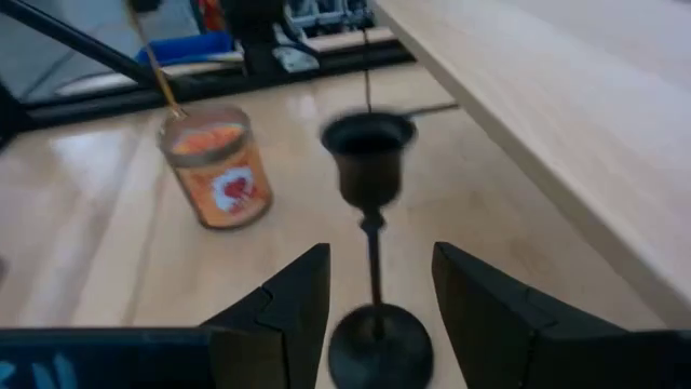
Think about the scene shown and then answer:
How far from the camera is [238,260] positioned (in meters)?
0.294

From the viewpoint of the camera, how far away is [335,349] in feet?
0.741

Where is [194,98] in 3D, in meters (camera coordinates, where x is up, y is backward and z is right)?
(0.145, -0.520, -0.229)

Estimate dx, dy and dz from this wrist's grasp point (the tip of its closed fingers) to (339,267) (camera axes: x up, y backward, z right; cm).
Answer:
(-4.0, -17.1, -1.6)

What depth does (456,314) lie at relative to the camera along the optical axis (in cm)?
8.8

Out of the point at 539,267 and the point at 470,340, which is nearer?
the point at 470,340

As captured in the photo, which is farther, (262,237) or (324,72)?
(324,72)

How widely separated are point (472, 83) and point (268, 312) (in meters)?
0.165

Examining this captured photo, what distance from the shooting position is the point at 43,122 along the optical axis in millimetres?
502

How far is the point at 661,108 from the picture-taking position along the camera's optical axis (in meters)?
0.152

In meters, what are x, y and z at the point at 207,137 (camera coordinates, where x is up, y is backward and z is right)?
(0.051, -0.309, -0.124)

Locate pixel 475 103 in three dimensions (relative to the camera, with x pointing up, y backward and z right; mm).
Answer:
(47, -175, 65)

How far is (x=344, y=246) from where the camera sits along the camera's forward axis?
29.6cm

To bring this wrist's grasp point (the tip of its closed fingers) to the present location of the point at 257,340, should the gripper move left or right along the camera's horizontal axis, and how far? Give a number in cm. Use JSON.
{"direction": "left", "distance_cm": 2.2}

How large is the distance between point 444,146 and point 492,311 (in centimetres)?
33.8

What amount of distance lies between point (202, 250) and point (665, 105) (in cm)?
32.3

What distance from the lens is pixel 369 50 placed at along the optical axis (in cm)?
56.7

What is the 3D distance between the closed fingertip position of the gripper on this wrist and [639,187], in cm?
9.2

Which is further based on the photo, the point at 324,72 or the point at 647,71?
the point at 324,72

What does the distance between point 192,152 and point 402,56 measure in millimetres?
407

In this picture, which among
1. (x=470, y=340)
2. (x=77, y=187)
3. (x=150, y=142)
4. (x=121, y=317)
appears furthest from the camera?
(x=150, y=142)

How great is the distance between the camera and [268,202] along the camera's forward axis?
0.334m

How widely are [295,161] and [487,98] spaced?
0.257m

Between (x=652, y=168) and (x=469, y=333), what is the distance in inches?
4.01

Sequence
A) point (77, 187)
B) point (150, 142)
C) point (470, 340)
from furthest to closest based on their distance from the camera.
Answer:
point (150, 142) > point (77, 187) > point (470, 340)

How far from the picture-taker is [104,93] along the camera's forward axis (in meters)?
0.527

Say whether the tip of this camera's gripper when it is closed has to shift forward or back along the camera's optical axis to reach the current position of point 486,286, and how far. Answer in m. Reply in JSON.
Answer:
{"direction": "back", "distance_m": 0.036}
